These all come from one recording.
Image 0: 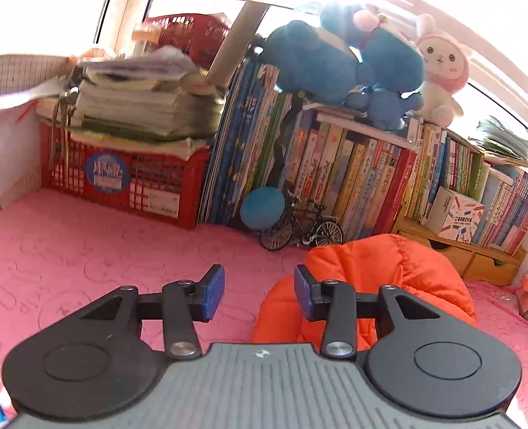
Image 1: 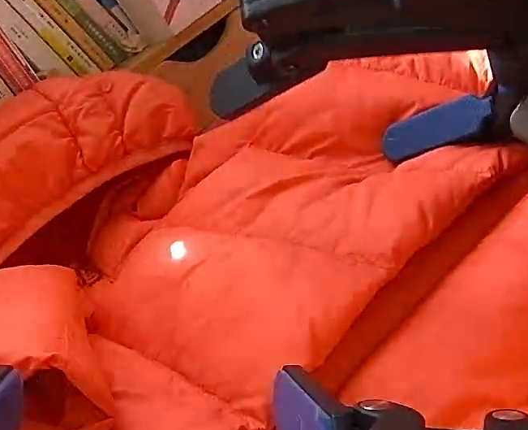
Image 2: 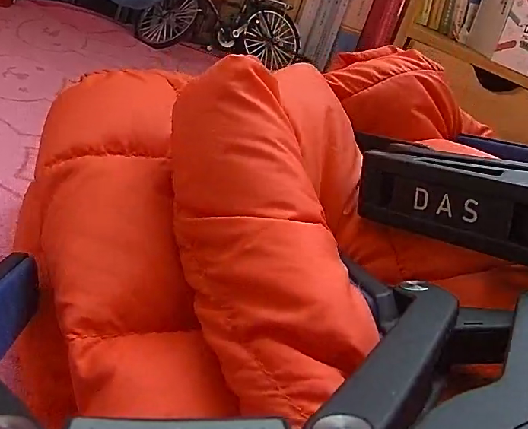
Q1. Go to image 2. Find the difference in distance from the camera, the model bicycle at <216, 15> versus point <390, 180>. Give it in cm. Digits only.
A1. 32.2

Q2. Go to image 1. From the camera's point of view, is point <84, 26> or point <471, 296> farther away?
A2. point <84, 26>

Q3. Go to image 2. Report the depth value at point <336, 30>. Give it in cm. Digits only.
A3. 54.5

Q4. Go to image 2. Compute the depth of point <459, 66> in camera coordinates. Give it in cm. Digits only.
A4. 54.0

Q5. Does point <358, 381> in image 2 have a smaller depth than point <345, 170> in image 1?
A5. yep

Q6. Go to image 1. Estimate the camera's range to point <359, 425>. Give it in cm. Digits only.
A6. 10.7

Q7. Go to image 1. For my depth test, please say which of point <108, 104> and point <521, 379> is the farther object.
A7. point <108, 104>

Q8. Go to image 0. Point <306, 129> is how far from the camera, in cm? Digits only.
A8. 42.6

